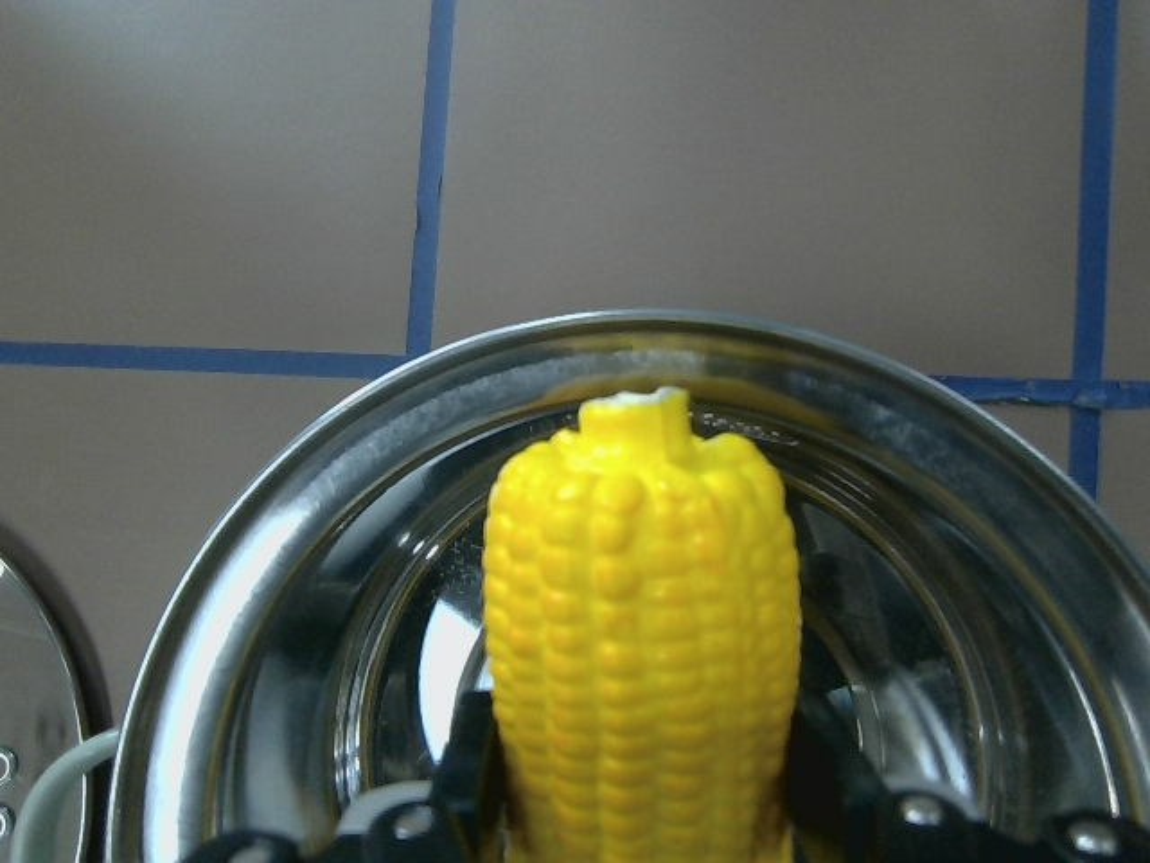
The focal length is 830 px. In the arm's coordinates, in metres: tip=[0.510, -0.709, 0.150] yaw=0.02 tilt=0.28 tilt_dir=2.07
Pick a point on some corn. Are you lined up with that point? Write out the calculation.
Corn: pixel (640, 558)
Going straight down, the gripper lands at: (640, 734)
Error right in the image ≈ 0.003 m
Error up in the image ≈ 0.034 m
Image right, in the arm's axes = (cos(yaw), sin(yaw)) = (cos(0.02), sin(0.02)) = (1.000, 0.020)
Image up, in the arm's axes = (-sin(yaw), cos(yaw)) = (-0.020, 1.000)
Move = error right · image right + error up · image up = 0.003 · (1.000, 0.020) + 0.034 · (-0.020, 1.000) = (0.002, 0.034) m
Target = tip + move = (0.510, -0.709) + (0.002, 0.034) = (0.512, -0.675) m
Length of the move = √(0.002² + 0.034²) = 0.034 m
Lined up (within 0.02 m)? 0.034 ≥ 0.02, so no
